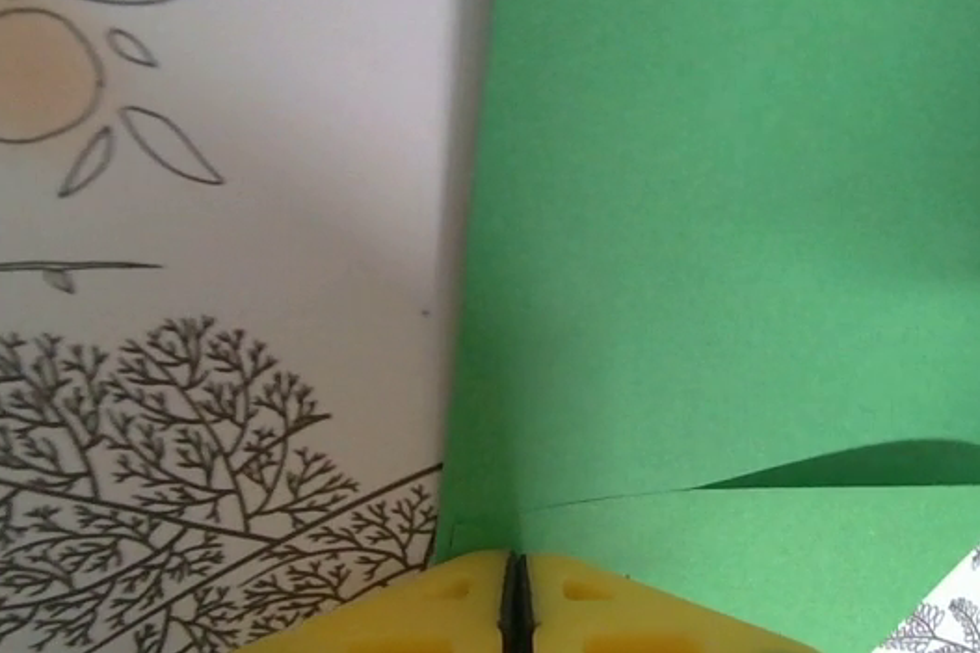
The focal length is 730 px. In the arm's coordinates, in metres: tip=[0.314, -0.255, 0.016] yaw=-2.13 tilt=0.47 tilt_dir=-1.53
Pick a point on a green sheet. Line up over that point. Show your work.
Green sheet: pixel (770, 86)
Spot straight below the gripper: (513, 579)
Offset right in the image ~ 0.035 m
Offset up in the image ~ 0.062 m
Image right, in the arm's axes = (cos(yaw), sin(yaw)) = (cos(-2.13), sin(-2.13)) = (-0.531, -0.848)
Image up, in the arm's axes = (-sin(yaw), cos(yaw)) = (0.848, -0.531)
Move = offset right * image right + offset up * image up = 0.035 * (-0.531, -0.848) + 0.062 * (0.848, -0.531) = (0.034, -0.063) m
New position = tip + move = (0.314, -0.255) + (0.034, -0.063) = (0.348, -0.318) m
Length of the move = sqrt(0.034**2 + (-0.063)**2) = 0.072 m
Lined up to begin with (within 0.02 m)? 0.072 >= 0.02, so no
